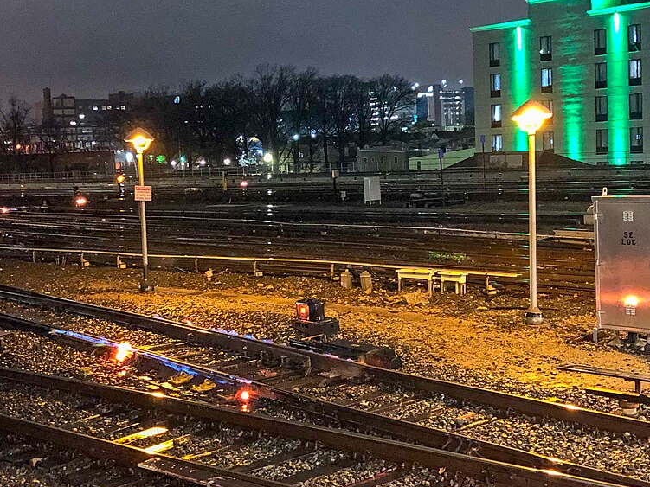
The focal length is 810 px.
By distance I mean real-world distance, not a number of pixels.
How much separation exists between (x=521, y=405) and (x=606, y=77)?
183ft

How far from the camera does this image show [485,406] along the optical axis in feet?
30.5

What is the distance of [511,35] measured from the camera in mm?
64719

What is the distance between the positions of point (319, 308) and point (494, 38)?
187 feet

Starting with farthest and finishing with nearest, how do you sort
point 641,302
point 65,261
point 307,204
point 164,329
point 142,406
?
1. point 307,204
2. point 65,261
3. point 164,329
4. point 641,302
5. point 142,406

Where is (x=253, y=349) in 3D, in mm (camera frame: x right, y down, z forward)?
(-1098, 1614, 12354)

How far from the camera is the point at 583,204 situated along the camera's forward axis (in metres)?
35.3

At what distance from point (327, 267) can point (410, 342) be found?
7.83m

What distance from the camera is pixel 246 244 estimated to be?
27477 millimetres

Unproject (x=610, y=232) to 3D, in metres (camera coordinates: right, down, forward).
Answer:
(4.19, -0.17, 11.90)

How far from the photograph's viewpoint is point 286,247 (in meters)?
26.3

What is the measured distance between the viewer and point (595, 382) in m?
10.3

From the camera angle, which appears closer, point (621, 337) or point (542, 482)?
point (542, 482)

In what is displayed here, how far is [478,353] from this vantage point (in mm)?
12276

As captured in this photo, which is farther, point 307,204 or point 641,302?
point 307,204

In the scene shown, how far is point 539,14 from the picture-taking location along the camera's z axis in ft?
205

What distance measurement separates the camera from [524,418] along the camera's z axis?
346 inches

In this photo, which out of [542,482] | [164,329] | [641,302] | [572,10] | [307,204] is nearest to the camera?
[542,482]

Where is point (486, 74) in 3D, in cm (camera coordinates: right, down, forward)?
(1329, -1386, 6646)

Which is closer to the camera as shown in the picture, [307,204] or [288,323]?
[288,323]

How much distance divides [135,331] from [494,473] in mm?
9234

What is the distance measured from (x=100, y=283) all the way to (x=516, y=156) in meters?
44.9

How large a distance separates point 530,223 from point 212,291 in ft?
27.4
